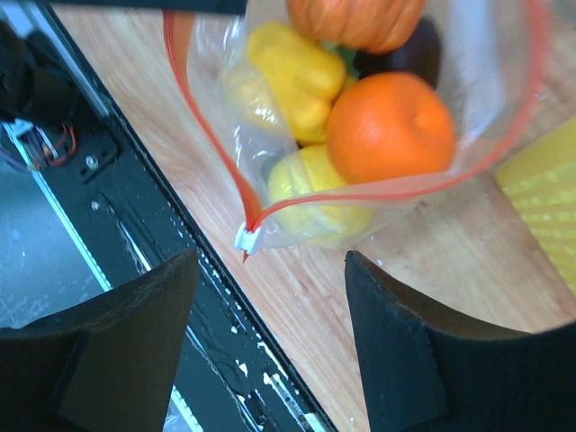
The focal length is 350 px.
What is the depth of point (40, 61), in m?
0.422
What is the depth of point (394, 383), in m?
0.084
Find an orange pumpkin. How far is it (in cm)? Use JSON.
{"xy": [371, 26], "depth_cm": 18.0}
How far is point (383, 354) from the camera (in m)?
0.093
